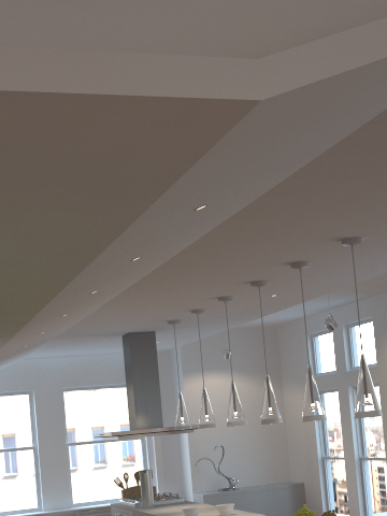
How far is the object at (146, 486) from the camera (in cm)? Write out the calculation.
Opposite edges: (143, 469), (149, 507)
Actual size ~ 36.5 cm
Size in pixels = sqrt((149 - 143)**2 + (507 - 469)**2) = 38 px
Focal length ~ 950 px
Depth = focal length * actual size / size in pixels = 950 * 36.5 / 38 = 912.5 cm
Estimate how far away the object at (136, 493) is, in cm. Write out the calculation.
Opposite edges: (121, 493), (158, 492)
Actual size ~ 37.9 cm
Size in pixels = sqrt((158 - 121)**2 + (493 - 492)**2) = 37 px
Depth = focal length * actual size / size in pixels = 950 * 37.9 / 37 = 973.1 cm
